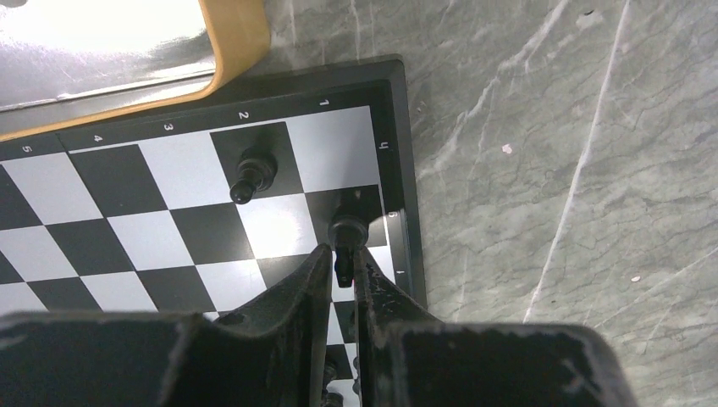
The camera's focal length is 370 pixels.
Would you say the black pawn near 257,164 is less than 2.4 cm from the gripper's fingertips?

nope

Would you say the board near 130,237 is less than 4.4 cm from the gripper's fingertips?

nope

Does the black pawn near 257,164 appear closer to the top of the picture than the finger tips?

yep

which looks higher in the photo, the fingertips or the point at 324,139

the point at 324,139

